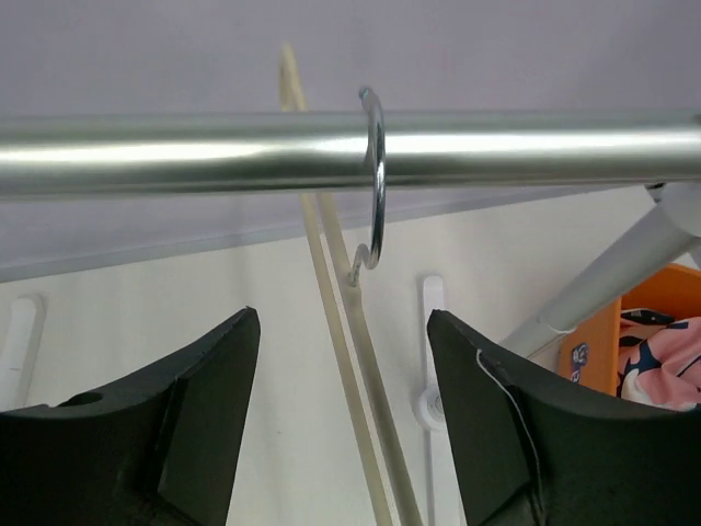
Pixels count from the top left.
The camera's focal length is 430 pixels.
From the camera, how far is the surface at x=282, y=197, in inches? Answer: 23.9 inches
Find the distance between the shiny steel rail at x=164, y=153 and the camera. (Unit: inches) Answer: 3.7 inches
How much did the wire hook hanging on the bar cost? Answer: The photo can't tell us what the hook cost.
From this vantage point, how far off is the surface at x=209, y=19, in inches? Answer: 14.2 inches
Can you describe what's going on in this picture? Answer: Two dark gripper fingers reach in from the bottom of the view, below a shiny metal bar that runs across the picture with a metal hook hanging from it. A thin pale hanger-like frame hangs down from the hook in front of a whitish surface. Off to the right, patterned pink fabric sits in a bright container next to a white pole.
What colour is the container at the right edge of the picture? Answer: It is orange.
